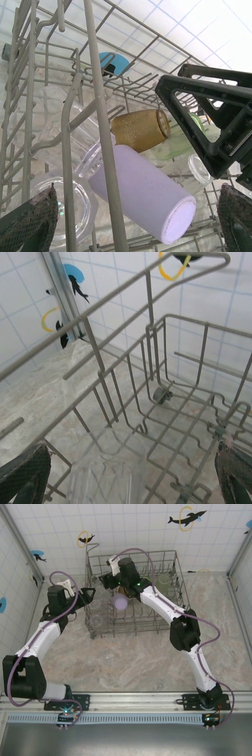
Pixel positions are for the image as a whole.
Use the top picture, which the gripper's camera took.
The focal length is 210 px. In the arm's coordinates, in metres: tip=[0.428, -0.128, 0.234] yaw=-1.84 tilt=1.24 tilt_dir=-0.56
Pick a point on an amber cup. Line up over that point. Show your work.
Amber cup: pixel (139, 129)
Going straight down, the gripper lands at: (9, 248)
Gap right in the image: about 0.105 m
Gap up in the image: about 0.160 m
Image right, in the arm's axes = (cos(yaw), sin(yaw)) = (cos(-1.84), sin(-1.84)) = (-0.266, -0.964)
Image up, in the arm's axes = (-sin(yaw), cos(yaw)) = (0.964, -0.266)
Move = gap right * image right + gap up * image up = 0.105 * (-0.266, -0.964) + 0.160 * (0.964, -0.266) = (0.126, -0.144) m
Target = tip + move = (0.428, -0.128) + (0.126, -0.144) = (0.554, -0.272) m
Distance to move = sqrt(0.126^2 + (-0.144)^2) = 0.191 m
Lined up before the move (within 0.02 m)? 0.191 >= 0.02, so no
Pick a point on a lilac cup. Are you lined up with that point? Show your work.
Lilac cup: pixel (142, 193)
Going straight down, the gripper lands at: (9, 248)
Gap right in the image: about 0.083 m
Gap up in the image: about 0.046 m
Image right, in the arm's axes = (cos(yaw), sin(yaw)) = (cos(-1.84), sin(-1.84)) = (-0.266, -0.964)
Image up, in the arm's axes = (-sin(yaw), cos(yaw)) = (0.964, -0.266)
Move = gap right * image right + gap up * image up = 0.083 * (-0.266, -0.964) + 0.046 * (0.964, -0.266) = (0.022, -0.092) m
Target = tip + move = (0.428, -0.128) + (0.022, -0.092) = (0.450, -0.220) m
Distance to move = sqrt(0.022^2 + (-0.092)^2) = 0.095 m
Lined up (within 0.02 m)? 0.095 >= 0.02, so no
